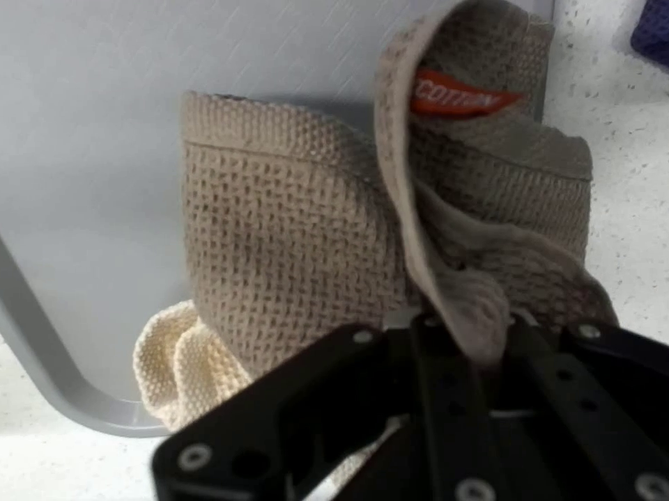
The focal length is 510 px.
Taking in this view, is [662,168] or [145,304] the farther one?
[145,304]

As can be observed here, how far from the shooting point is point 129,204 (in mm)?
273

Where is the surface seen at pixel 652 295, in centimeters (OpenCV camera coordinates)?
(20.6, 2.9, 32.5)

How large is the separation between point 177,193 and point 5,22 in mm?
102

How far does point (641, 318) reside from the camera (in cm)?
33.6

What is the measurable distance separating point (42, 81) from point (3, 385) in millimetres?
222

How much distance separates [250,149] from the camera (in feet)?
0.516

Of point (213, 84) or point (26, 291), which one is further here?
point (26, 291)

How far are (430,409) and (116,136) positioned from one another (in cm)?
22.1

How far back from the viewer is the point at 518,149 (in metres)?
0.160

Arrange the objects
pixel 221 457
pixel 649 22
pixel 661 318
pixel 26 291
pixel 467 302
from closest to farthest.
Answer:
pixel 221 457 → pixel 467 302 → pixel 649 22 → pixel 26 291 → pixel 661 318

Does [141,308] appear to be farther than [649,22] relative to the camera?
Yes

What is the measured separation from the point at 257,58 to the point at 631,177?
0.685ft

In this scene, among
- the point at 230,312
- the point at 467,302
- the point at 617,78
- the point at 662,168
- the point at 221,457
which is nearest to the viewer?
the point at 221,457

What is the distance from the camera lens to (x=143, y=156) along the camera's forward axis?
25.7 centimetres

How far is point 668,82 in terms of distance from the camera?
0.247m

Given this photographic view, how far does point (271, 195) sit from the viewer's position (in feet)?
0.512

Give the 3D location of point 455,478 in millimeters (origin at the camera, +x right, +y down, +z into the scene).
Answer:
(17, 32, 71)

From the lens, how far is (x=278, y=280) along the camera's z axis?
156 mm

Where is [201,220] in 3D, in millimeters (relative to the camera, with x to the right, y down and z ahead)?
(-42, -9, 161)

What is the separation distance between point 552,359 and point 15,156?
0.263 metres

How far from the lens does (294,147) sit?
15.4cm

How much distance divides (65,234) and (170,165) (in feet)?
0.247
